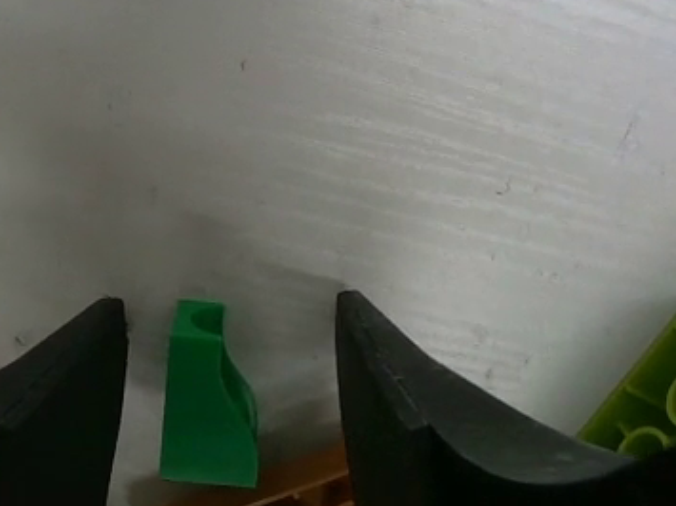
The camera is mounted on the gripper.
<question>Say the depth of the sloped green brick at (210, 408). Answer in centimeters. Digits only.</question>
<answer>14.2</answer>
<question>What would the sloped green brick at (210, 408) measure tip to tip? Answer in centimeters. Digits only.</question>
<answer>3.5</answer>
